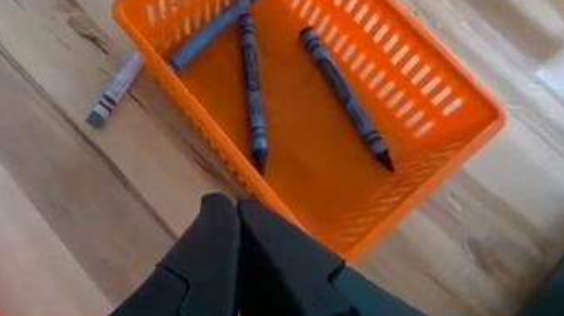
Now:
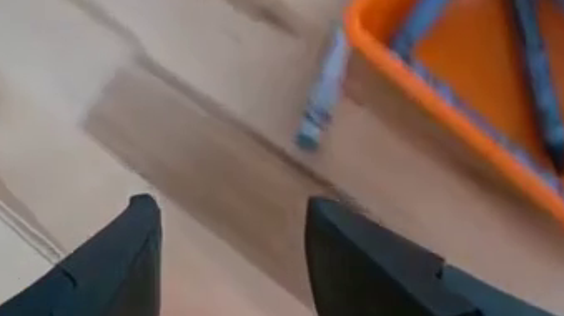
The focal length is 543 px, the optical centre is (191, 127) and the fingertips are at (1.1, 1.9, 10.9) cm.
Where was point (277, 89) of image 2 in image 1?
[85, 84]
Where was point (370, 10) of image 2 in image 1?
[134, 8]
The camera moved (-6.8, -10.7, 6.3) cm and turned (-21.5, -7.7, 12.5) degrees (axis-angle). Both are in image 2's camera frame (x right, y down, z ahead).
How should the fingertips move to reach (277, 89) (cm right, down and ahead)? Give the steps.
Same point in image 1: (85, 84)
Lens distortion: small
Corrected for the turn = (85, 84) rotated by (21.5, 7.7, -12.5) degrees = (122, -114)
Parallax in y = -114 - 89 = -203 px
Pixels from centre = -114 - 127 = -241 px
Depth = (focal length · move down - pixels from centre · move ahead) / parallax = (543 · (-10.7) - (-241) · 6.3) / (-203) = (-5810.1 - (-1518.3)) / (-203) = -4291.8 / (-203) = 21.1 cm
Right of the camera = (x - centre x) · depth / focal length = (277 - 191) · 21.1 / 543 = 3.3 cm
Down from the camera = (y - centre y) · depth / focal length = (89 - 127) · 21.1 / 543 = -1.5 cm
From the fingertips = (right, down, depth) - fingertips = (3.3, -1.5, 21.1) - (1.1, 1.9, 10.9) = (2.2, -3.4, 10.2) cm
If I closed now, would that point be between the fingertips? no
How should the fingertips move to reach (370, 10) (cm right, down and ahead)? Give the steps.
Same point in image 1: (134, 8)
Lens distortion: small
Corrected for the turn = (134, 8) rotated by (21.5, 7.7, -12.5) degrees = (151, -223)
Parallax in y = -223 - 10 = -233 px
Pixels from centre = -223 - 127 = -350 px
Depth = (focal length · move down - pixels from centre · move ahead) / parallax = (543 · (-10.7) - (-350) · 6.3) / (-233) = (-5810.1 - (-2205)) / (-233) = -3605.1 / (-233) = 15.5 cm
Right of the camera = (x - centre x) · depth / focal length = (370 - 191) · 15.5 / 543 = 5.1 cm
Down from the camera = (y - centre y) · depth / focal length = (10 - 127) · 15.5 / 543 = -3.3 cm
From the fingertips = (right, down, depth) - fingertips = (5.1, -3.3, 15.5) - (1.1, 1.9, 10.9) = (4.0, -5.2, 4.6) cm
If I closed now, would that point be between the fingertips? no
